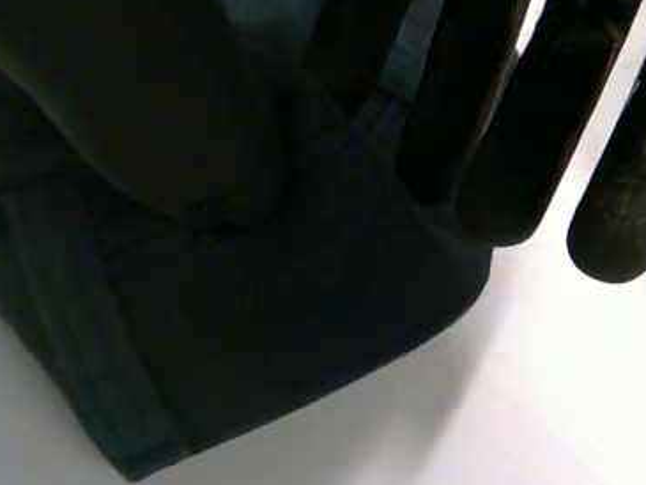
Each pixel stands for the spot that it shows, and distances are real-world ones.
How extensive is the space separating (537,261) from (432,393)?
0.081m

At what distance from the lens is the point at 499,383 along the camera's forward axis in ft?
0.648

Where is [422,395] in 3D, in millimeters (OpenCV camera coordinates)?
(26, 40, 181)

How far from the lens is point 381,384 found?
177 millimetres

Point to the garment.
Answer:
[248,303]

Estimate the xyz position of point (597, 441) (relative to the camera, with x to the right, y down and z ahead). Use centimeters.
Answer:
(8.3, 6.0, 20.2)

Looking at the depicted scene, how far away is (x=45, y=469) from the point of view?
0.428 ft

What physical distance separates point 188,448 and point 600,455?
0.126 m

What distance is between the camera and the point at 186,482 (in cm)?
14.0

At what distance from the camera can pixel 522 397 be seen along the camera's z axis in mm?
198

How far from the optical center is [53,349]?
134 millimetres

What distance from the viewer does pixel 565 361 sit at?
0.217 meters

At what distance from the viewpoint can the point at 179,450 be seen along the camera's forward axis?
0.455ft
